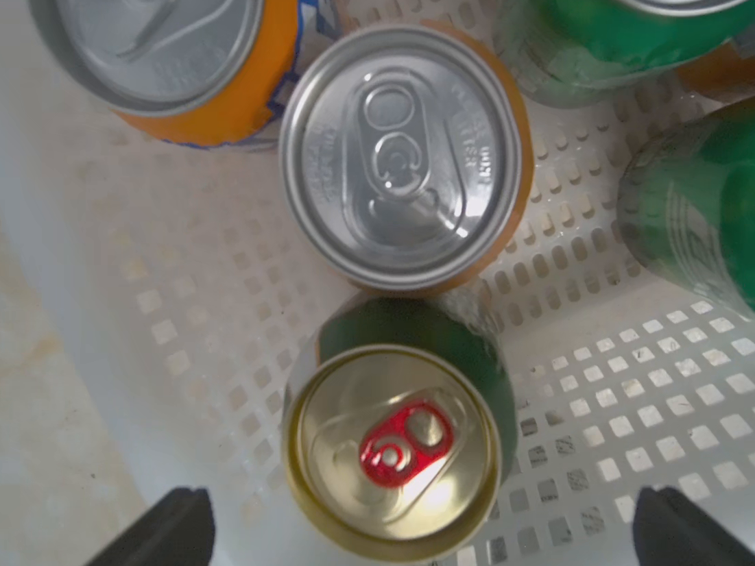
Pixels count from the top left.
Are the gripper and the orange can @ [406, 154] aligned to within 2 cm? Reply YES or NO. NO
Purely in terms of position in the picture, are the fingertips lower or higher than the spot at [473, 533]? The fingertips are higher in the picture.
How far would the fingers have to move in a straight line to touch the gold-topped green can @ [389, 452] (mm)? Close to 17 mm.
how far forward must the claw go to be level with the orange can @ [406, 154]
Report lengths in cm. About 3.6 cm along the axis.
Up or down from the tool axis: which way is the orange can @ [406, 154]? It's up.
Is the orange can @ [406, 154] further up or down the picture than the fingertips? In the picture, the orange can @ [406, 154] appears further up.
